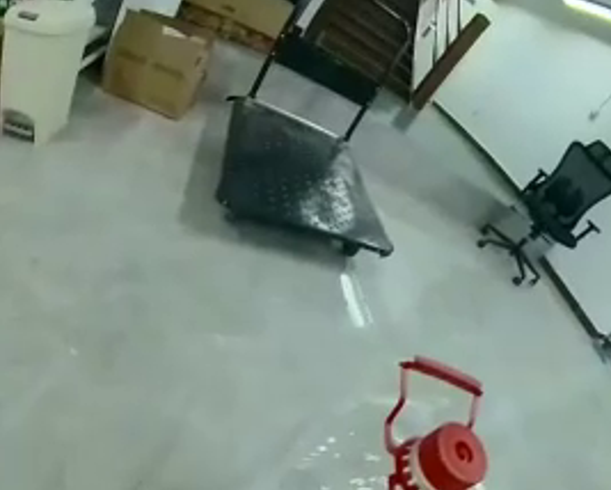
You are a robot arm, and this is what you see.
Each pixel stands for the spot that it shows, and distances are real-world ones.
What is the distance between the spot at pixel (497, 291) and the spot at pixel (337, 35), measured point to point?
3.2 meters
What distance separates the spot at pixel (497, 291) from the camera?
1.9 meters
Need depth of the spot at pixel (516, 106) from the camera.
4.1 meters
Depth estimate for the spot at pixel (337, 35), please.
3.7 meters
